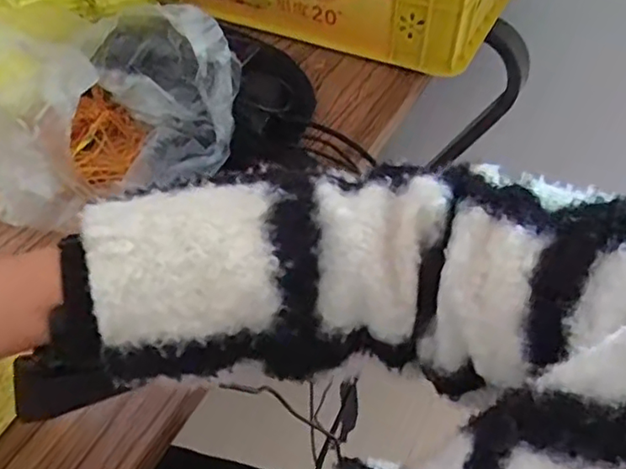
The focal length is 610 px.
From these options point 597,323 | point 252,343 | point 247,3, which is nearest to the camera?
point 597,323

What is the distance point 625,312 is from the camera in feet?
0.76

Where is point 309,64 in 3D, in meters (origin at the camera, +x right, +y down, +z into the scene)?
(-0.004, -0.196, 0.698)

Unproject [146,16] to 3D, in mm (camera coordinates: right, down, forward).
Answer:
(-129, -169, 470)

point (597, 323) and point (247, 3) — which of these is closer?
point (597, 323)

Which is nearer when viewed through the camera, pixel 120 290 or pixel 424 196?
pixel 120 290

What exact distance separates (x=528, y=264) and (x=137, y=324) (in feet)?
0.57

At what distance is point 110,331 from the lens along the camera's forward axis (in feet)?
0.88

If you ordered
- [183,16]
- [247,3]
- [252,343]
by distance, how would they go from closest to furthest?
[252,343]
[183,16]
[247,3]

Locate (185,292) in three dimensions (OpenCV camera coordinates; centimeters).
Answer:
(-5.7, 2.6, 27.7)

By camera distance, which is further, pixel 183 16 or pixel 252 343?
pixel 183 16

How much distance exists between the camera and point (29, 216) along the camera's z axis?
490mm

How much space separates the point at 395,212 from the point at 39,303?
17.3 centimetres

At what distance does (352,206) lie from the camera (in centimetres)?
30.5

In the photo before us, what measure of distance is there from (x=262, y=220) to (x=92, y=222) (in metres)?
0.08

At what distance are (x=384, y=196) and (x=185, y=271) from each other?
0.350 feet

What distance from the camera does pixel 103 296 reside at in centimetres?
26.5

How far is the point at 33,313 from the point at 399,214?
0.18 meters

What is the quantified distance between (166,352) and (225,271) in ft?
0.15

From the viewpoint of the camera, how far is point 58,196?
489 mm

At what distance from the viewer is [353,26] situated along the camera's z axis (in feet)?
2.26

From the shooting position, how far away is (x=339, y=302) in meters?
0.30

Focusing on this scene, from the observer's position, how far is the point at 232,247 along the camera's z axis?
11.23 inches
